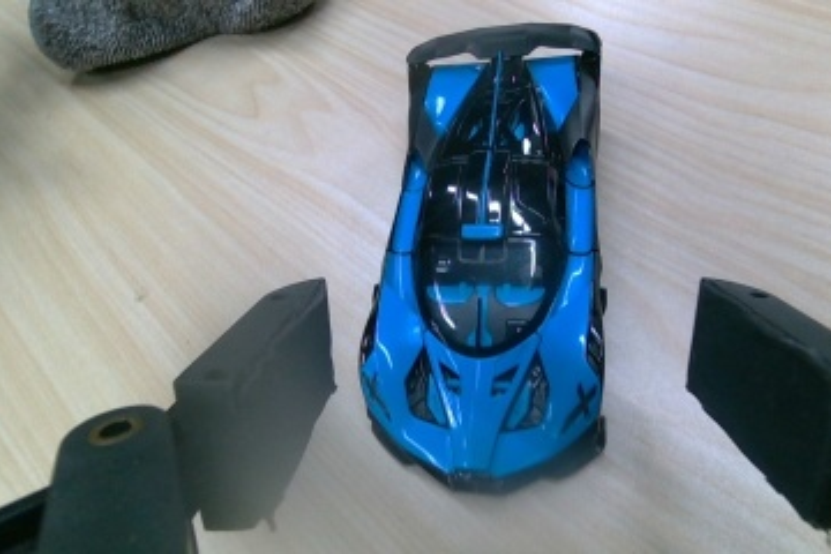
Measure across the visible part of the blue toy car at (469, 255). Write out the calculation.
True size ≈ 6.3 cm
Endpoints: (385, 254), (598, 257)
Size in pixels = sqrt((598 - 385)^2 + (257 - 254)^2) = 213 px
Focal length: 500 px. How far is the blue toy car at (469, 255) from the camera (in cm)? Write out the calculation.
Distance = focal length * true size / size in pixels = 500 * 6.3 / 213 = 14.8 cm
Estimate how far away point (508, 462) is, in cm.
12.7
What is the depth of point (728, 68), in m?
0.196
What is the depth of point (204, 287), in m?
0.190
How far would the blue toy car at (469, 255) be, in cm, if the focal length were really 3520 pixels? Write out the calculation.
Distance = focal length * true size / size in pixels = 3520 * 6.3 / 213 = 104.1 cm
